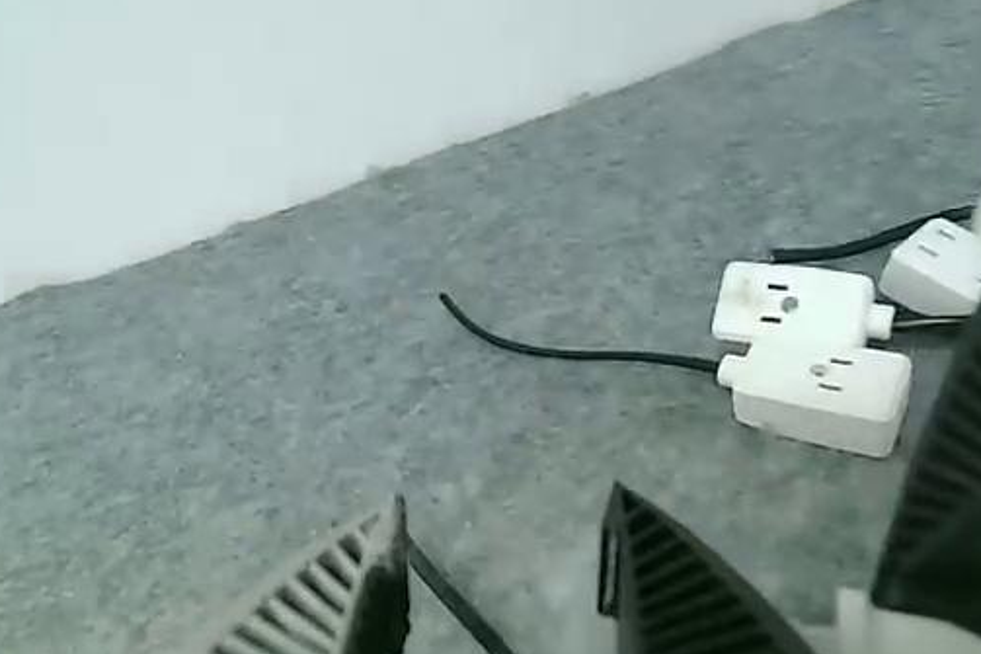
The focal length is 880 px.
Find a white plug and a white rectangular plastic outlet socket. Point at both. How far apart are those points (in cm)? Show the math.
White plug: pixel (812, 395), depth ≈ 26.8 cm
White rectangular plastic outlet socket: pixel (812, 307), depth ≈ 29.0 cm
Gap in the image plane ≈ 2.9 cm
Depth gap = 29.0 − 26.8 = 2.2 cm
Straight-line distance = √(gap in the image plane² + depth gap²) = √(2.9² + 2.2²) = 3.6 cm
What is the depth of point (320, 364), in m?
0.355
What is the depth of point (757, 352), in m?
0.286
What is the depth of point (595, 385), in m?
0.314
